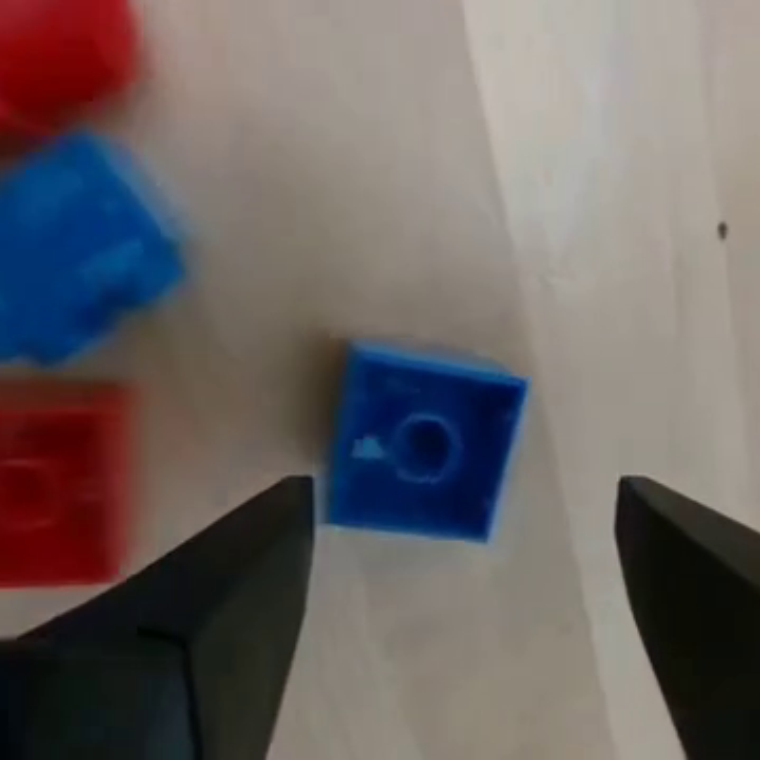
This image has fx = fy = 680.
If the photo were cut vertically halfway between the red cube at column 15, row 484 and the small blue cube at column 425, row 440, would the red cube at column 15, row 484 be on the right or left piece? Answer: left
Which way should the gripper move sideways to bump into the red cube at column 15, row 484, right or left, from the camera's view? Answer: left
